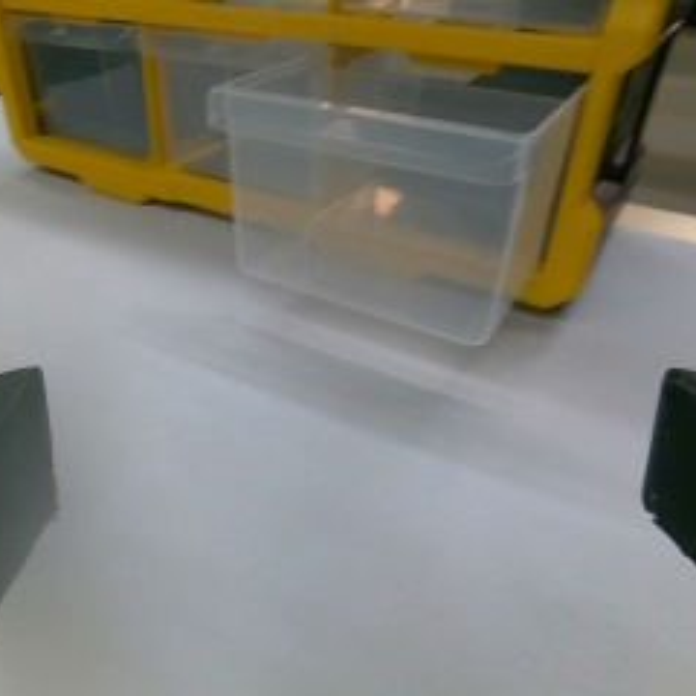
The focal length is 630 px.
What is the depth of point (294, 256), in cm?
25.6
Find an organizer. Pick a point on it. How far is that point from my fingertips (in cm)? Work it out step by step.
Where the fingertips would meet: pixel (341, 383), depth ≈ 11.2 cm
Organizer: pixel (419, 184), depth ≈ 21.0 cm
Ahead = object depth - fingertip depth = 21.0 - 11.2 = 9.8 cm
Right of the fingertips ≈ 3.3 cm
Down from the fingertips ≈ -6.1 cm
Total distance = √(ahead² + right² + down²) = √(9.8² + 3.3² + (-6.1)²) = 12.0 cm
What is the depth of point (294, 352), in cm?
27.1
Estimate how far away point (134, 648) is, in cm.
16.3
